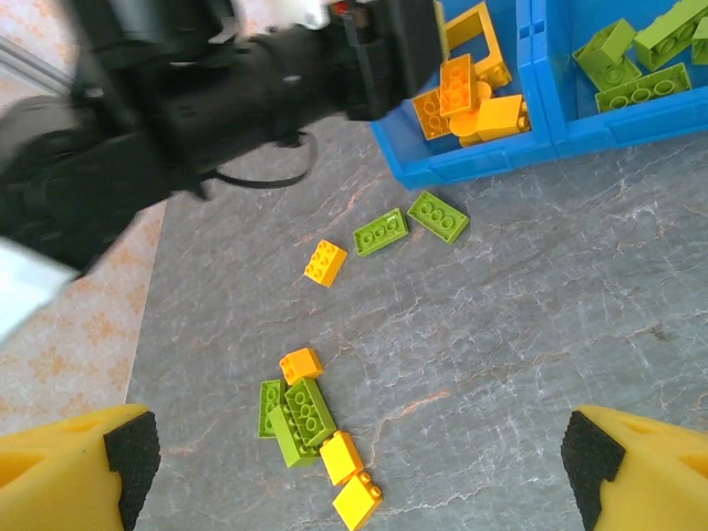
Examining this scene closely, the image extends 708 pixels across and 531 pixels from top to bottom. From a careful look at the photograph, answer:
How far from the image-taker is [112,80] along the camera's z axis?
188 millimetres

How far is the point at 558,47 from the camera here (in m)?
0.36

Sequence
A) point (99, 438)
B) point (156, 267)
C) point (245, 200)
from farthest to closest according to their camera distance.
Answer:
1. point (156, 267)
2. point (245, 200)
3. point (99, 438)

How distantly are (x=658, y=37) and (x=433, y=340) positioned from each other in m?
0.32

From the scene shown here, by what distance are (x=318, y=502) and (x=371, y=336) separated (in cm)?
17.7

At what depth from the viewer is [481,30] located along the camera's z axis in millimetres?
496

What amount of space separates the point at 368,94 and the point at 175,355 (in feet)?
1.83

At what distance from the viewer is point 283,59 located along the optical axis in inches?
9.25

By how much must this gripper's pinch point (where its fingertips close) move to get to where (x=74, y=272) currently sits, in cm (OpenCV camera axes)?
(-13.6, -3.0, 11.2)

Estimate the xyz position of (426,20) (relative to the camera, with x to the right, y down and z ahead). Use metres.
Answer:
(0.041, -0.147, 0.261)

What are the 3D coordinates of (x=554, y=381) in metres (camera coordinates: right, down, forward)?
(0.159, 0.097, 0.349)

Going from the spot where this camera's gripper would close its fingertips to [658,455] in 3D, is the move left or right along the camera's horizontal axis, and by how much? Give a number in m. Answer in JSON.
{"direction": "right", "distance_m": 0.047}

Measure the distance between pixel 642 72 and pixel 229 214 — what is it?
1.859 feet

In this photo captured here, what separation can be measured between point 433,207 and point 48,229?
348mm

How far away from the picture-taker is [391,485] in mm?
402

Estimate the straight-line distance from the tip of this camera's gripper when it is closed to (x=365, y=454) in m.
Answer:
0.37

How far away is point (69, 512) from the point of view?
0.07 m

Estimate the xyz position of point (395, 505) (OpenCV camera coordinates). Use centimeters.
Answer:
(3.4, 22.3, 39.4)

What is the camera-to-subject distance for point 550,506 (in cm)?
32.5

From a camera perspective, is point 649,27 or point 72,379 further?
point 72,379

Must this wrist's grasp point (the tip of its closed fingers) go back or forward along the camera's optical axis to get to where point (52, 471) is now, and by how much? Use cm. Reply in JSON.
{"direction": "back", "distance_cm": 3.0}

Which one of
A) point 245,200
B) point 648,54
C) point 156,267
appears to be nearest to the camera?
point 648,54

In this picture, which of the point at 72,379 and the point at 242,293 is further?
the point at 72,379

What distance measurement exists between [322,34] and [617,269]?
28.6 cm

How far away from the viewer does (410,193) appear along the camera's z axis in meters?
0.49

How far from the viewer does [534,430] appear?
34.6 centimetres

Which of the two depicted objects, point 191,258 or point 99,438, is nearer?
point 99,438
